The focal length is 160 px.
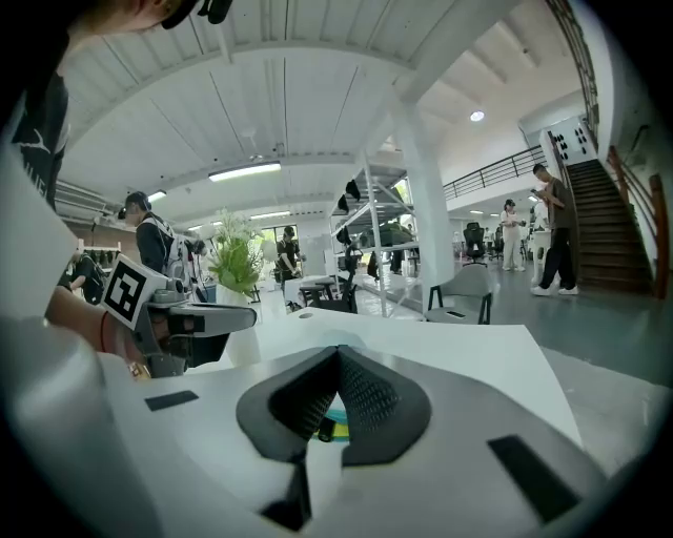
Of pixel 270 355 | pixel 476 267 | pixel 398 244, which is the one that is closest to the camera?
pixel 270 355

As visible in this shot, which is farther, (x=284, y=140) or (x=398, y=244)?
(x=284, y=140)

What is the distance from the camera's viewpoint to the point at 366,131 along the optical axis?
2.007 metres

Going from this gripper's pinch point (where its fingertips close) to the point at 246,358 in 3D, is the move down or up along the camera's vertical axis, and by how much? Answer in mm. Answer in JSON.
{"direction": "down", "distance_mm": 131}

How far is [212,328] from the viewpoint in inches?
5.87

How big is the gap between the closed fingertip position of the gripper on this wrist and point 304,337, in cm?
37.7

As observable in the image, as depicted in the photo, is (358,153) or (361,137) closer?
(361,137)

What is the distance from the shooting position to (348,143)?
2.302 meters

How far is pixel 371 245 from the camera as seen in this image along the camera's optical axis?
5.962 ft

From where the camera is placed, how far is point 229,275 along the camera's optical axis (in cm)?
25.8

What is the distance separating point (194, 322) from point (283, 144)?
2.900 metres

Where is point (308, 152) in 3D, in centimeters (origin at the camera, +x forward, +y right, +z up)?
(242.8, -51.1, 204.9)

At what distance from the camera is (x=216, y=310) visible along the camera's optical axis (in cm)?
15.5

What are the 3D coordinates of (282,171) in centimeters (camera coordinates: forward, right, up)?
(289.2, -113.7, 200.1)

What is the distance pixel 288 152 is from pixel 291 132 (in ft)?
1.621

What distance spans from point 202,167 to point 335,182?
2.937 metres

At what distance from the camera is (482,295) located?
0.964 m

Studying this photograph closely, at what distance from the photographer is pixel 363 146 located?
2241mm

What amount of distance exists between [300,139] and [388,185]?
1.554 meters

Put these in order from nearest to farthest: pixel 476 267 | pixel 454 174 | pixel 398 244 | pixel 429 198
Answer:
pixel 476 267 → pixel 429 198 → pixel 398 244 → pixel 454 174

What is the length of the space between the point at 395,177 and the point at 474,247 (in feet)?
9.662

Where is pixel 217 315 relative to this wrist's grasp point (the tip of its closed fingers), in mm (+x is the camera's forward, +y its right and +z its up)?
(48, -132, -1)

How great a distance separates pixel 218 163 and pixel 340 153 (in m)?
2.186

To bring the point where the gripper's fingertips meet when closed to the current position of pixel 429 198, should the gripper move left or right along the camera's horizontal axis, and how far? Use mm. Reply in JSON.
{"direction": "right", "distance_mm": 833}

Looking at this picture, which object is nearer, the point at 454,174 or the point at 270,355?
the point at 270,355

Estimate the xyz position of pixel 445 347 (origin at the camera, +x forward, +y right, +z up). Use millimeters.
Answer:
(292, 238, -174)

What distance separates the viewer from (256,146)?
196.7cm
